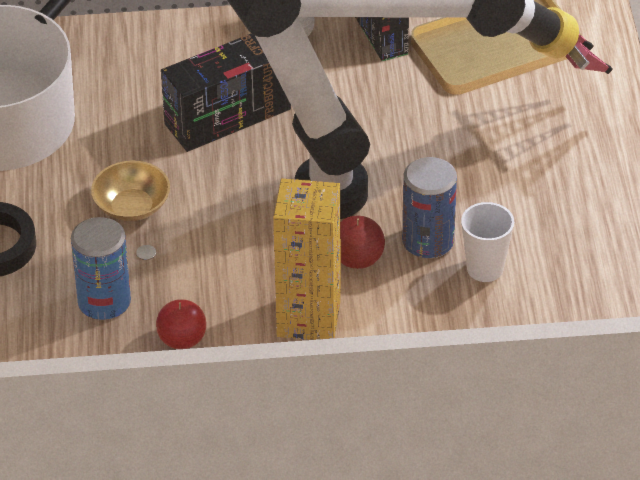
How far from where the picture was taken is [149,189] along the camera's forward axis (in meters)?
3.430

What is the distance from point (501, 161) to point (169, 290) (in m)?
0.481

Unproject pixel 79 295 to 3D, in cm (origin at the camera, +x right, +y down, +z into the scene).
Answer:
(-29.6, 6.8, 326.8)

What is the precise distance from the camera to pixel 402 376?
2.669 metres

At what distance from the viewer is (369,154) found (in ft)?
11.423

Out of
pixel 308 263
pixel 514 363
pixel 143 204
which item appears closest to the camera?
pixel 514 363

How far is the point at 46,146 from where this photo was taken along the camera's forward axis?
3.469 metres

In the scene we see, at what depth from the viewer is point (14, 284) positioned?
10.913 feet

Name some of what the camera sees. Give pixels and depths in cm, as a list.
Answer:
- bowl (130, 190): 343.4 cm

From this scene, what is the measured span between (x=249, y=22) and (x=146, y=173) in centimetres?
40.1

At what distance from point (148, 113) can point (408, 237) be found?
16.87 inches

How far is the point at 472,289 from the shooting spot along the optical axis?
3.314 meters

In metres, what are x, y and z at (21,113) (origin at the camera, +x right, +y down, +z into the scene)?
(-0.382, -0.162, 3.401)

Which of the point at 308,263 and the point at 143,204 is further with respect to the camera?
the point at 143,204

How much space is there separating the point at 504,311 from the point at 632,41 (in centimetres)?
53.4

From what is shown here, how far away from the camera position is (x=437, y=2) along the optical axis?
126.92 inches

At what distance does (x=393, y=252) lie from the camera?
3.359 metres

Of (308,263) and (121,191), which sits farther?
(121,191)
